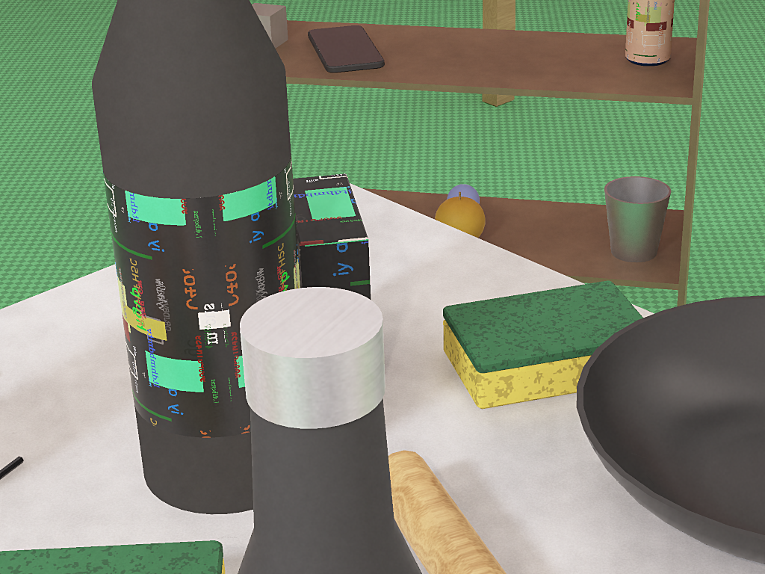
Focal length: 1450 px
- Looking at this photo, what's the depth of pixel x=112, y=315? Reply in plain English.
- Depth: 78.4 centimetres.
- For this photo, is pixel x=131, y=197 or the sponge seen at x=531, y=340 closer to the camera? Reply in plain English.
- Pixel x=131, y=197 is nearer.
- So how far away from us is pixel x=101, y=193 in this picture? Reply in plain English.
- That's 258.6 centimetres.
- What's the camera depth reading for pixel x=754, y=174? Reply in plain English.
- It's about 256.8 centimetres away.
